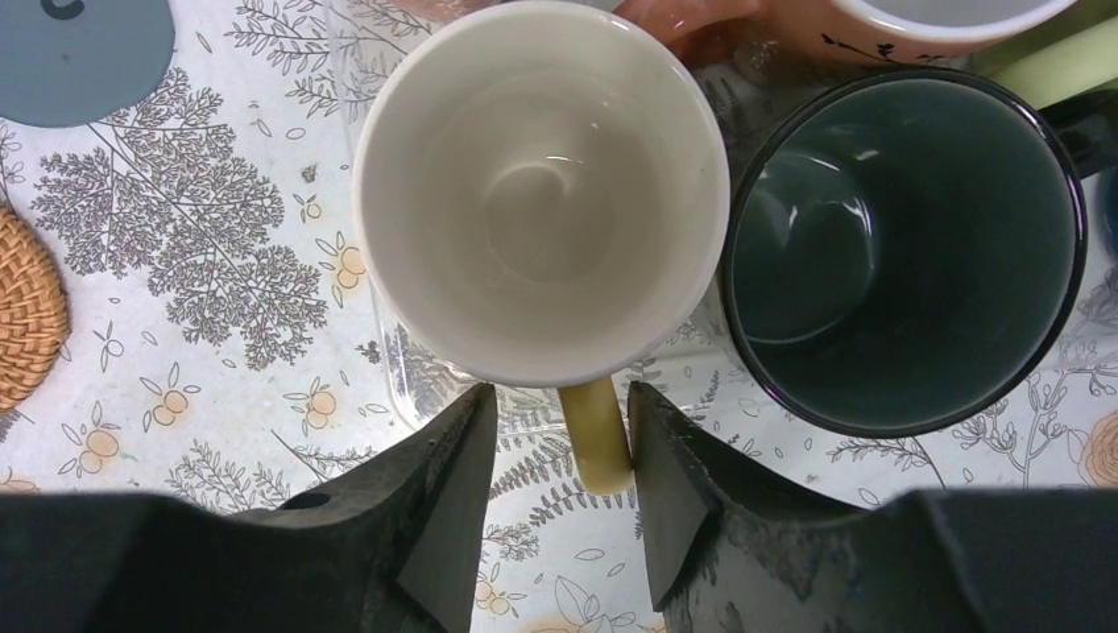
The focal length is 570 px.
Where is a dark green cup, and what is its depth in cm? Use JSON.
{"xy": [886, 306], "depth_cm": 20.1}
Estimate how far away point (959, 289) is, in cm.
16.3
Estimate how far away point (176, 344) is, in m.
0.228
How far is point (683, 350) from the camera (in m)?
0.231
